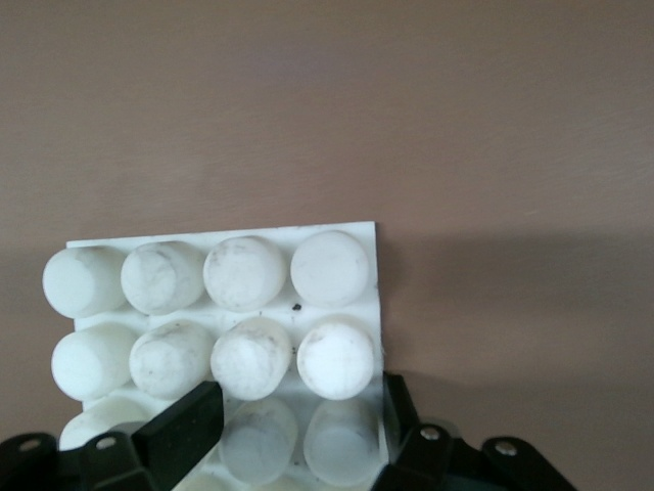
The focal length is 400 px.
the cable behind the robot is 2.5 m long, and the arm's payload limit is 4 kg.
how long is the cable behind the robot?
2.5 m

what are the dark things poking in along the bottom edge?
black gripper fingers

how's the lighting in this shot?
it's fairly dim and uneven, with soft shadows on the right side.

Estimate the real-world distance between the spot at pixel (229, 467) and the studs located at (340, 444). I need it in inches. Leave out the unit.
1.6

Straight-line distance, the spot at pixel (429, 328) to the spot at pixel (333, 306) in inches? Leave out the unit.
1.6

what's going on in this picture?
a black two-fingered gripper is positioned around a white block covered in rows of round studs, on a plain brown surface.

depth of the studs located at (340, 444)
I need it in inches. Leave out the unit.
5.3

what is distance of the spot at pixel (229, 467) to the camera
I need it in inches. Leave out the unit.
5.5

